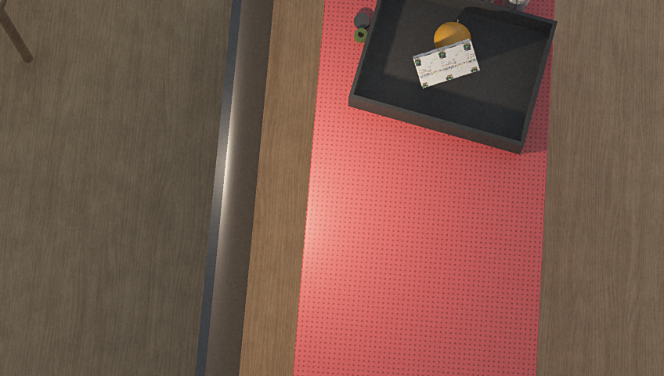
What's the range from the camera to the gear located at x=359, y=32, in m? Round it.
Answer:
About 3.5 m
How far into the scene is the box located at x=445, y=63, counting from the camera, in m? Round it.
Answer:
About 3.4 m
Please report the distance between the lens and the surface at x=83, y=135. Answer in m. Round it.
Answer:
About 4.3 m
